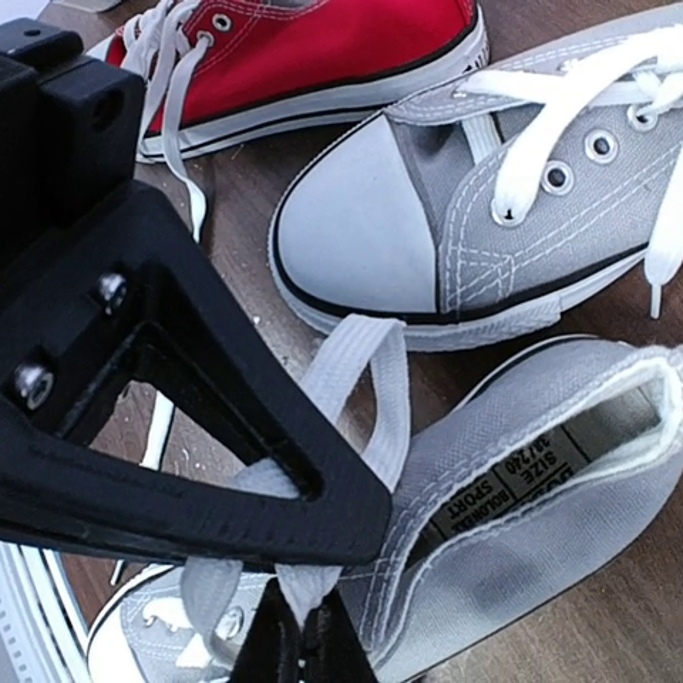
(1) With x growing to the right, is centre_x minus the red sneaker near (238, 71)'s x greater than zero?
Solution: Yes
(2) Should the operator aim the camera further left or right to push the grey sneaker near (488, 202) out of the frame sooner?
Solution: Left
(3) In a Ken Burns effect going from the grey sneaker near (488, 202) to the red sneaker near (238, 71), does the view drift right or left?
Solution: Left
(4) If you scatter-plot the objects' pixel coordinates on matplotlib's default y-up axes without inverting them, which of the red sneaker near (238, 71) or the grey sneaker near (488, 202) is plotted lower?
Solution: The red sneaker
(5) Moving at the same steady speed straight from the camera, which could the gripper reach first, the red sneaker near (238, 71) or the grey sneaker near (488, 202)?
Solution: The grey sneaker
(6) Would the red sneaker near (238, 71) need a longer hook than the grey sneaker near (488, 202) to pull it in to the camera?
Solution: Yes
